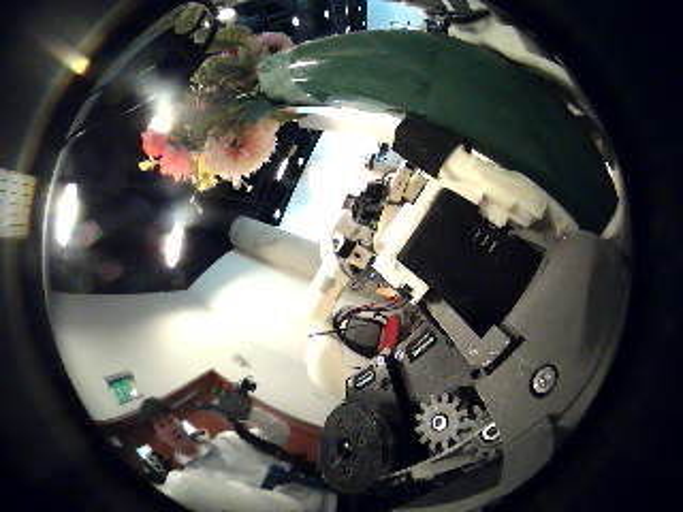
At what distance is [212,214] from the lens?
260.6 centimetres

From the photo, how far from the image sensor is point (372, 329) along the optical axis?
7.078 feet

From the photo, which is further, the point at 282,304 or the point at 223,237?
the point at 223,237

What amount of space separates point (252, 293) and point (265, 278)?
0.39m

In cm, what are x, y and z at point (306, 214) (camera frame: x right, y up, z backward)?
(-77.6, 98.6, -409.4)

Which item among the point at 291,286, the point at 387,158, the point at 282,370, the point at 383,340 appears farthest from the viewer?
the point at 387,158

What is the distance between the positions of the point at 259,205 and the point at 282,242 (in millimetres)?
1473

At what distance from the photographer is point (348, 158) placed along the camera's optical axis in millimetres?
4235

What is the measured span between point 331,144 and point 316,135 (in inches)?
24.17

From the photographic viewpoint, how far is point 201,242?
2.47 metres

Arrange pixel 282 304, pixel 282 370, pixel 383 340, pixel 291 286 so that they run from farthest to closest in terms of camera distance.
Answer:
pixel 291 286 > pixel 282 304 > pixel 383 340 > pixel 282 370

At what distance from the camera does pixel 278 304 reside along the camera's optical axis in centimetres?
223.7

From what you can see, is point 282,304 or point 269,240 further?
point 269,240

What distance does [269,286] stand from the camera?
97.28 inches

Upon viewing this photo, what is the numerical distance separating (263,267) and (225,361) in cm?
175.5

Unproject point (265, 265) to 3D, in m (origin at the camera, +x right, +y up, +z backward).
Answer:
(-1.323, -0.253, -2.874)

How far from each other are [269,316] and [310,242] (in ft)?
4.32

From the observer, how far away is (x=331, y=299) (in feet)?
1.45

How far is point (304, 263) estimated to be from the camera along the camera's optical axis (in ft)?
8.41

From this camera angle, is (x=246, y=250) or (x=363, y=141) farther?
(x=363, y=141)

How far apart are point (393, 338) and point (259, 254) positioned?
2.51m

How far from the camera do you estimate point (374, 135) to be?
2941mm

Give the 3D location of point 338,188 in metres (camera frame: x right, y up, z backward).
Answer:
(0.061, 1.709, -4.158)
